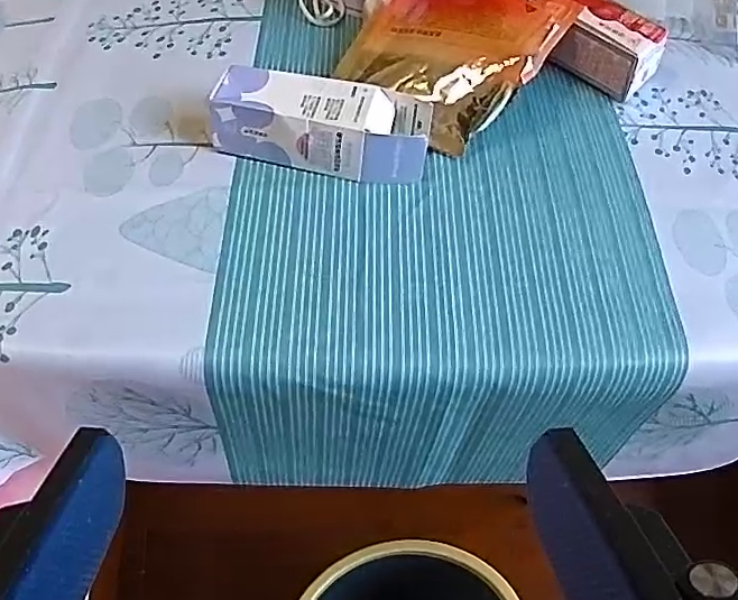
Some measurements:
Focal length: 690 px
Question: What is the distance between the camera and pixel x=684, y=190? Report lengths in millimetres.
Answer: 372

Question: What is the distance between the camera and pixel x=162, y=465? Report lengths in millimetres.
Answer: 386

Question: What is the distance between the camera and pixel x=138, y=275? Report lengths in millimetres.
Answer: 324

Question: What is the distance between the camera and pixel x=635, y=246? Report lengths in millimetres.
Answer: 348

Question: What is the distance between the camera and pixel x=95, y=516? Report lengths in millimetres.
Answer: 108

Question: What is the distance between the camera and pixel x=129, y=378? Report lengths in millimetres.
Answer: 304

